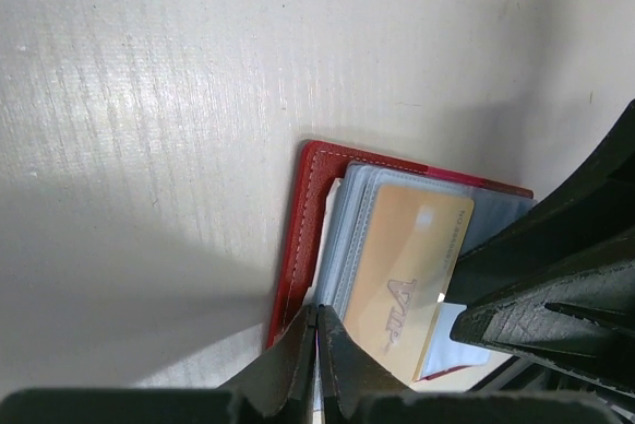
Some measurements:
[request] Suppose a robot must pull the tan credit card at (x=418, y=225), not push it, so it lines up with the image centre. Which side of the tan credit card at (x=418, y=225) should the gripper hold, right or left?
[reply] left
[request] Within the frame, could more equal-width items be lined up side by side to the left of the tan credit card at (x=418, y=225) than to its right?
[reply] yes
